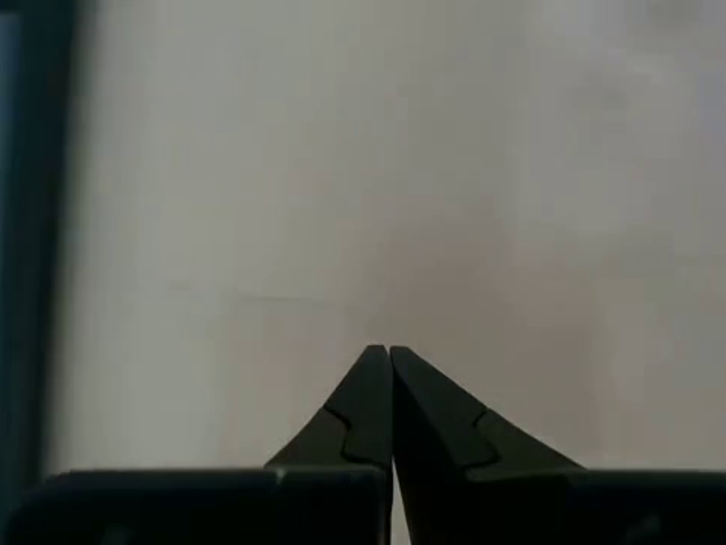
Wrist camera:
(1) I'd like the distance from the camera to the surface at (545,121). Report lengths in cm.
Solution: Looks like 16 cm.
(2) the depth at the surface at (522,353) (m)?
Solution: That's 0.16 m.
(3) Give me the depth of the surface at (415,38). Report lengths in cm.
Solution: 16 cm.
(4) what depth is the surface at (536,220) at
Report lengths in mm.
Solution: I'd estimate 158 mm.
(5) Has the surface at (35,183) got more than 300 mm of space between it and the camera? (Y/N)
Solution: N
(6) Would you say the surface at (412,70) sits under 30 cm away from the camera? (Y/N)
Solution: Y
